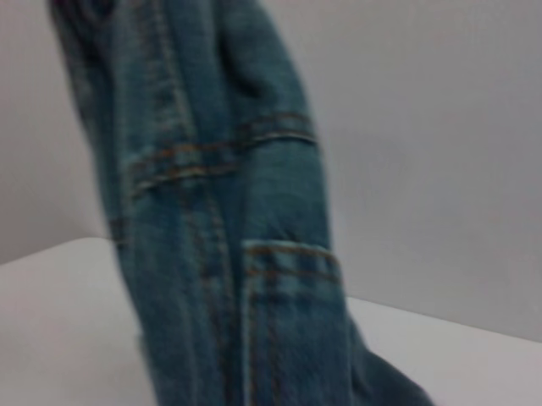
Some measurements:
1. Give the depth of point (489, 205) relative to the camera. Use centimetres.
The depth is 34.5 cm.
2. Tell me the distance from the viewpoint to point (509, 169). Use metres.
Its depth is about 0.330 m.
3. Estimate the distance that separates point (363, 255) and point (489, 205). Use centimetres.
Around 11.3 cm, point to point.
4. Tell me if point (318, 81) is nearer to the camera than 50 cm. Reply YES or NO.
YES.
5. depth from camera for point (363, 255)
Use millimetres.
Roughly 423 mm from the viewpoint.
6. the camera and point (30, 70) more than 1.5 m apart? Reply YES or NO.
NO.
